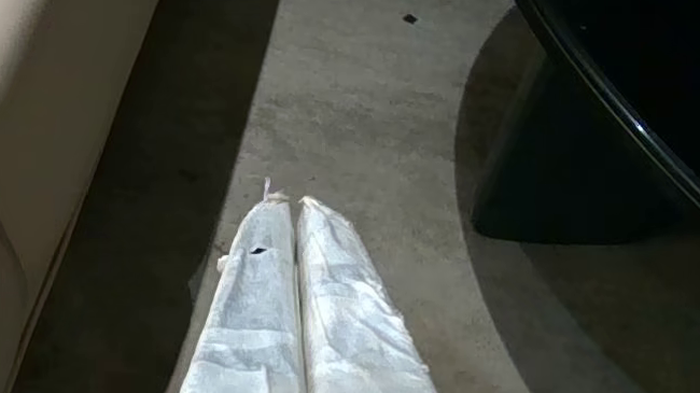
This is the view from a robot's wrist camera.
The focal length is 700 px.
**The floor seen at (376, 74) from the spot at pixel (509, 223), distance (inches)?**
11.2

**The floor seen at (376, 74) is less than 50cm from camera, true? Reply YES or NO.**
NO

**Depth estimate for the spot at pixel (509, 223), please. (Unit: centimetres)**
83.6

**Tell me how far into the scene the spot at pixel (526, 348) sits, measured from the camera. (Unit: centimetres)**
80.7

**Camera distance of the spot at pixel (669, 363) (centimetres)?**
83.9

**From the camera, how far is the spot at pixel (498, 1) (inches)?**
43.5

